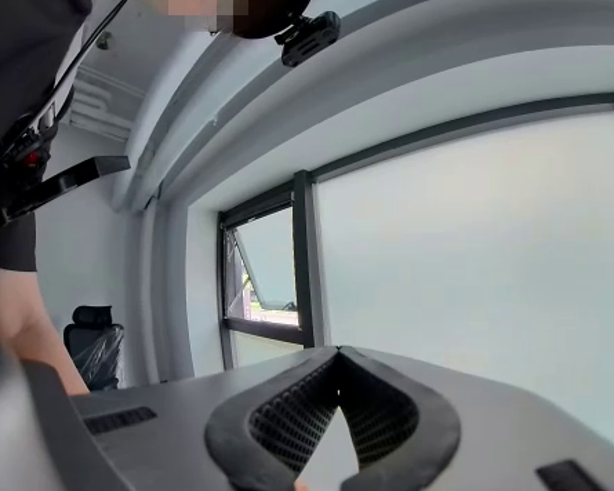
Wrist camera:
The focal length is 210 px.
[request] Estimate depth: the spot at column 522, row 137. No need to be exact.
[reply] Approximately 51 centimeters.
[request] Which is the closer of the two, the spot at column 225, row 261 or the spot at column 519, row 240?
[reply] Pretty sure it's the spot at column 519, row 240.
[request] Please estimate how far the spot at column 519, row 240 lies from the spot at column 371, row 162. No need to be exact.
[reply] roughly 72 centimeters
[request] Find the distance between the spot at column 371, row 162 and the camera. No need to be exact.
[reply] I'd say 92 centimeters.
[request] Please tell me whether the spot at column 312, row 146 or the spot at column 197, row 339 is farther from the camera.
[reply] The spot at column 197, row 339 is the more distant one.
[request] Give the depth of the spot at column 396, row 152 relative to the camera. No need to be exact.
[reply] I'd estimate 83 centimeters.
